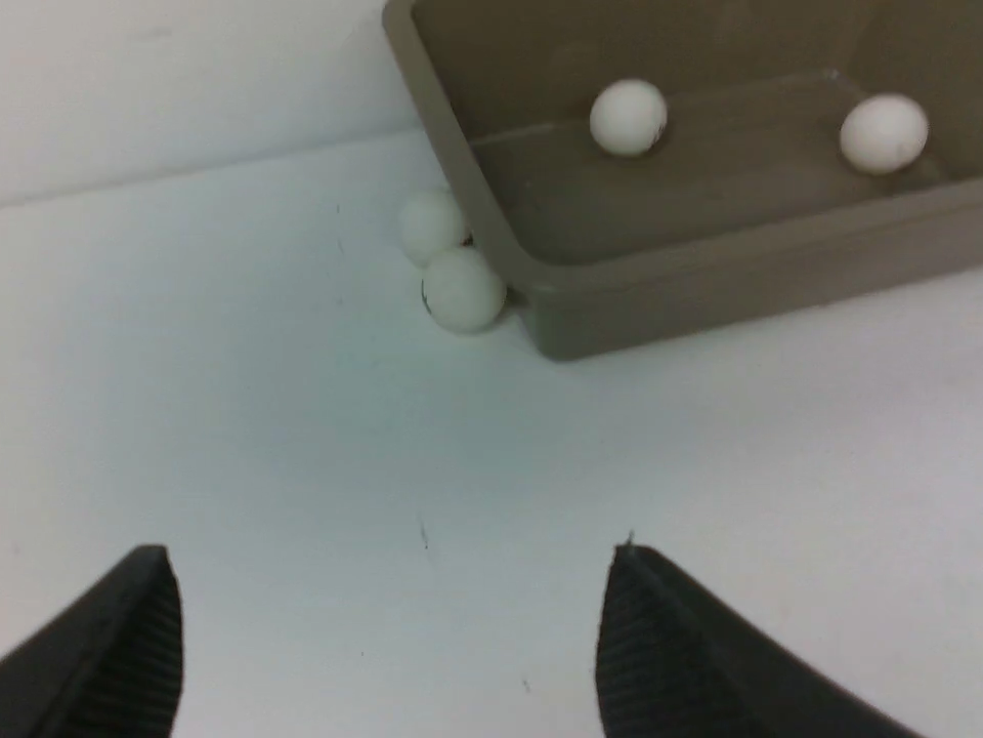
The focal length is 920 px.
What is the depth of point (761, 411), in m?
0.401
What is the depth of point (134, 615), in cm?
9.7
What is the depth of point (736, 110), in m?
0.527
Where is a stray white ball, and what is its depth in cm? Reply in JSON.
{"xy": [630, 111], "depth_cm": 47.3}
